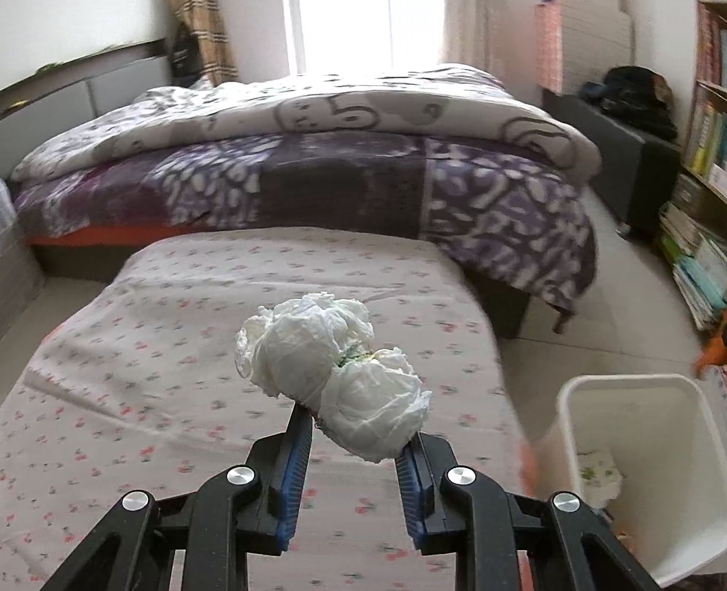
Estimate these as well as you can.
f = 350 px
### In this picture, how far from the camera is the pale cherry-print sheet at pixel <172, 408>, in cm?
roughly 28.8cm

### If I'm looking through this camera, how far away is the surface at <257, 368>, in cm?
roughly 9.6cm

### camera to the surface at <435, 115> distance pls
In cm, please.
roughly 55.6cm

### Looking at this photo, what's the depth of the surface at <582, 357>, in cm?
roughly 64.1cm

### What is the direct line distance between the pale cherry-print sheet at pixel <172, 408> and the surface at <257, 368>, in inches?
roughly 10.2in

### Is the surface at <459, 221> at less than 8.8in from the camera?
no

